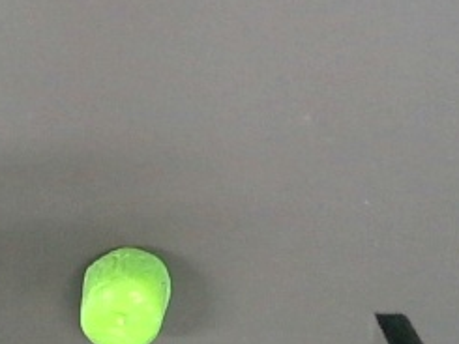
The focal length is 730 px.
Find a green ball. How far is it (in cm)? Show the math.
Position in the image: (124, 288)
Endpoints: (83, 300), (167, 300)
Size in the image = 167 - 83 = 84 px
Real size: about 6.5 cm
Distance from the camera = focal length * real size / size in the image = 730 * 6.5 / 84 = 56.5 cm
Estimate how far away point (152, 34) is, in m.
0.567
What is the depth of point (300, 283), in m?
0.607
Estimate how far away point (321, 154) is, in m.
0.584
